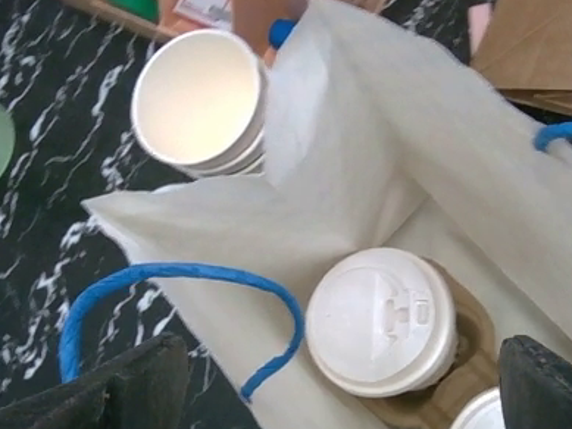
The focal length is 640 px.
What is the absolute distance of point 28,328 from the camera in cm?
61.9

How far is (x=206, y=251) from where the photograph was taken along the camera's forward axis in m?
0.28

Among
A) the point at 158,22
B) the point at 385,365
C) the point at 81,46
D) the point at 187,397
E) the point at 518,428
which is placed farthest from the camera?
the point at 81,46

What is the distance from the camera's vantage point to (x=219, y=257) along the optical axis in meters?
0.29

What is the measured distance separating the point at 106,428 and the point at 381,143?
0.861 ft

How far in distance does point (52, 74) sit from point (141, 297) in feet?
0.85

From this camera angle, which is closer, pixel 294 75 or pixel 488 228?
pixel 294 75

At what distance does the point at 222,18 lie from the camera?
56.8cm

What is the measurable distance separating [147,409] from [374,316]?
25.0 centimetres

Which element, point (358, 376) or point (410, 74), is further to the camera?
point (358, 376)

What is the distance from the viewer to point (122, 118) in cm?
63.7

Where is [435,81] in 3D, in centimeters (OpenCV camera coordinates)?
(6.1, -5.3, 25.7)

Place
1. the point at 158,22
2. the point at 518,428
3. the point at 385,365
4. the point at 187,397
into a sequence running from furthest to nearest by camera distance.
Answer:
the point at 158,22
the point at 187,397
the point at 385,365
the point at 518,428

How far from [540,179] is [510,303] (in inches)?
8.39

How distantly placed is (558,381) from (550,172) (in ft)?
0.47

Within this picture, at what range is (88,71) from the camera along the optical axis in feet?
2.19

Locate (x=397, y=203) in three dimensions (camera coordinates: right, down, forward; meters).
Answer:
(0.078, -0.007, 0.436)

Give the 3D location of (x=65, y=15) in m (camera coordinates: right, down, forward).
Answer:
(-0.220, -0.200, 0.701)

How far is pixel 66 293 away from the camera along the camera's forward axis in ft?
2.00

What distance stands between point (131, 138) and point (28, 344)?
21.3 cm

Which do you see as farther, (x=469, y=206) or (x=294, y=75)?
(x=469, y=206)

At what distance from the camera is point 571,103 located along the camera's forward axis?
42.2 centimetres

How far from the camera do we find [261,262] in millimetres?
326
